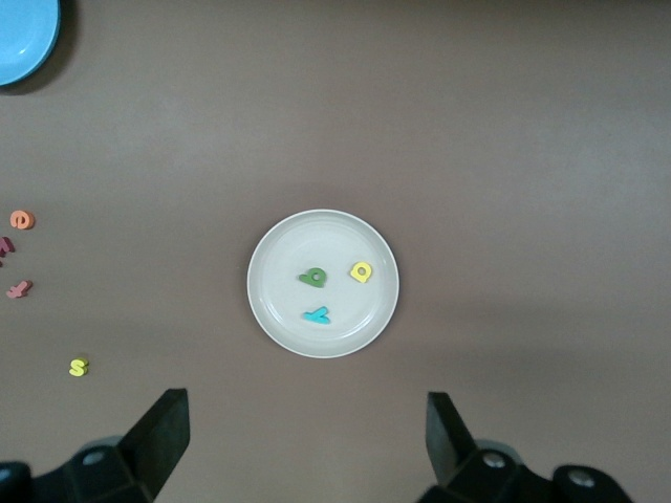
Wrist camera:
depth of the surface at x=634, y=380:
56 cm
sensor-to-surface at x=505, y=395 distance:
57 cm
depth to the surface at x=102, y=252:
56 cm
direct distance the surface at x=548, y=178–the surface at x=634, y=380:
31 cm
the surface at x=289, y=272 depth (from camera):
55 cm
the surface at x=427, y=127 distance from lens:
53 cm
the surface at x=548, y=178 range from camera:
53 cm
